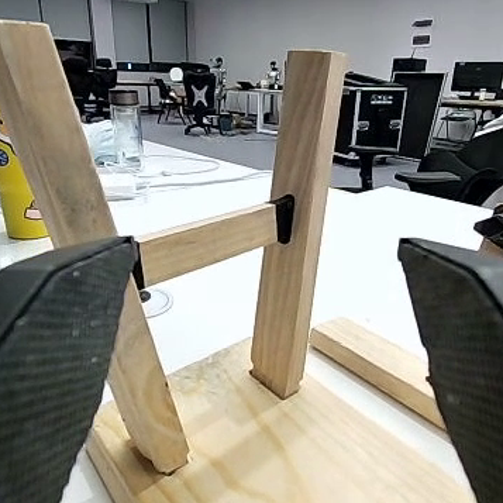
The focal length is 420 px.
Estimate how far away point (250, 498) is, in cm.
20.7
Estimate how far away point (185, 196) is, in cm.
79.1
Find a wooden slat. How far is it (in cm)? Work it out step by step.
Position in the image: (316, 73)
Endpoints: (271, 389), (319, 53)
Span in pixels = √((319 - 271)² + (389 - 53)²) = 339 px
Actual span ≈ 21.3 cm
Distance from the camera = focal length · actual span / span in pixels = 420 · 21.3 / 339 = 26.4 cm
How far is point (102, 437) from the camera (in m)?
0.239
